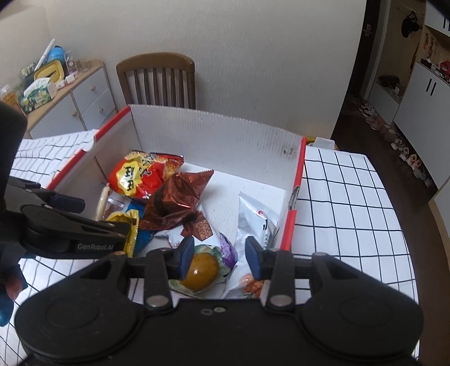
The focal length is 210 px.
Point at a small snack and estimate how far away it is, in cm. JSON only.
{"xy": [172, 205], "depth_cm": 23.0}
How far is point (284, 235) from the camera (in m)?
0.17
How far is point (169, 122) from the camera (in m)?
0.30
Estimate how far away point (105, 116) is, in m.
0.95
